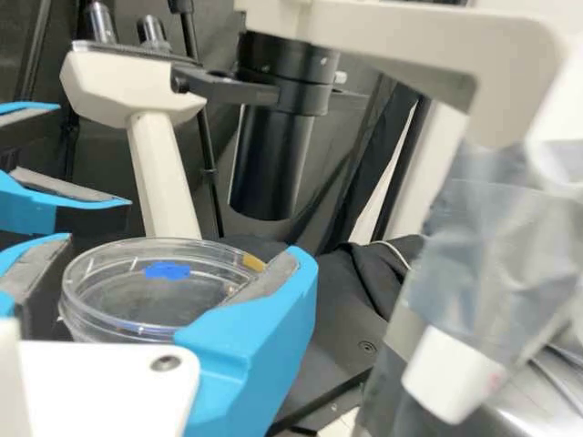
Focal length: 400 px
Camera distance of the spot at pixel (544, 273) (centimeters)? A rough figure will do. 11 cm
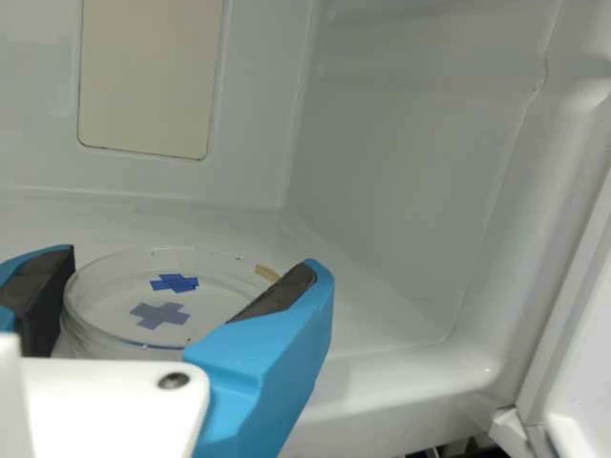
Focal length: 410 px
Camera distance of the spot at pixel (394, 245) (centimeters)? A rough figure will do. 27 cm
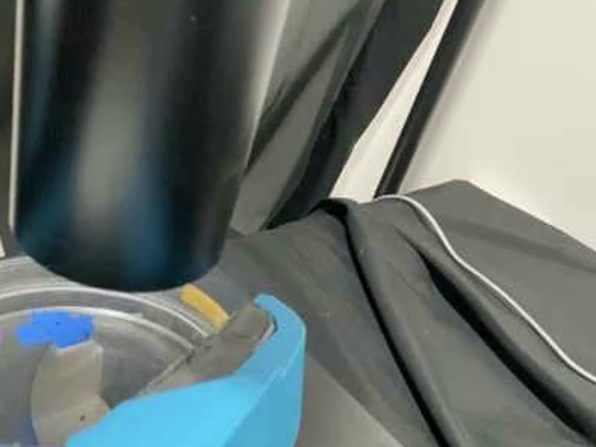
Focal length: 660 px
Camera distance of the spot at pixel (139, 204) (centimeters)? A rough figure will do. 12 cm
